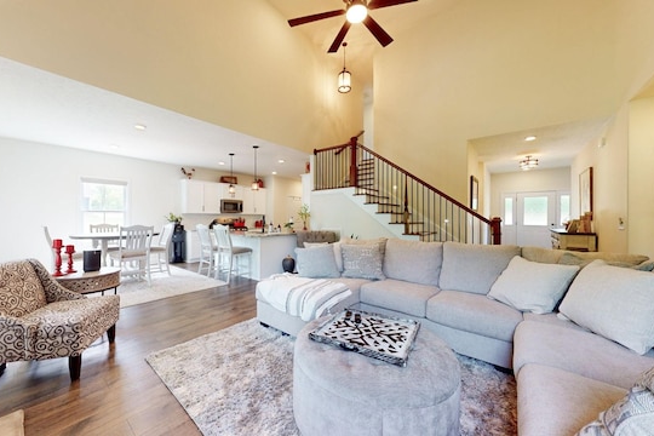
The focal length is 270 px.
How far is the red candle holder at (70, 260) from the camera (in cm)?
280.9
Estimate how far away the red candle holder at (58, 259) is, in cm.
280.1
